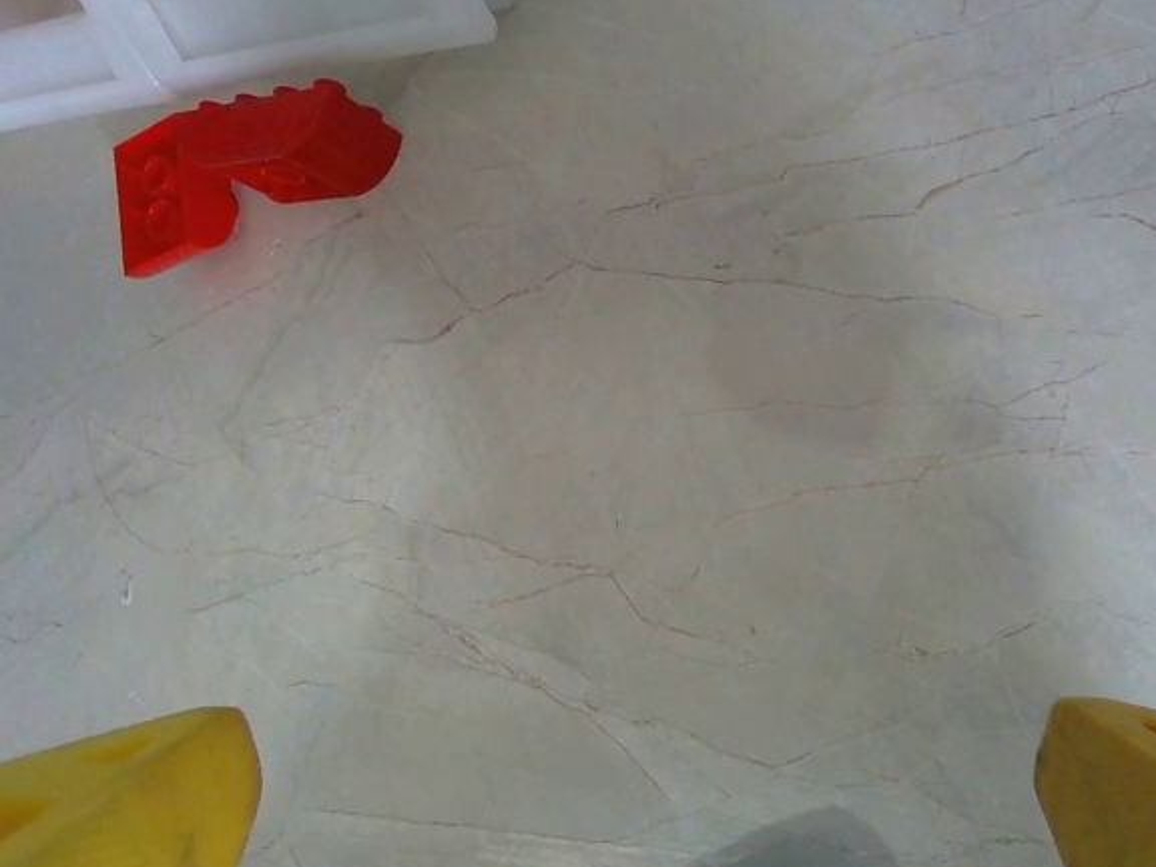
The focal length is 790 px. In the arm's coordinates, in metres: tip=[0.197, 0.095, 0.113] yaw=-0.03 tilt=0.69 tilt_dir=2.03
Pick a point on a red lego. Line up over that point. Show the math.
Red lego: pixel (181, 207)
Where the gripper would land: (803, 650)
Error right in the image ≈ -0.189 m
Error up in the image ≈ 0.136 m
Image right, in the arm's axes = (cos(yaw), sin(yaw)) = (cos(-0.03), sin(-0.03)) = (1.000, -0.030)
Image up, in the arm's axes = (-sin(yaw), cos(yaw)) = (0.030, 1.000)
Move = error right * image right + error up * image up = -0.189 * (1.000, -0.030) + 0.136 * (0.030, 1.000) = (-0.185, 0.142) m
New position = tip + move = (0.197, 0.095) + (-0.185, 0.142) = (0.012, 0.237) m
Distance to move = sqrt((-0.185)^2 + 0.142^2) = 0.233 m
Lined up to begin with (within 0.02 m)? 0.233 >= 0.02, so no
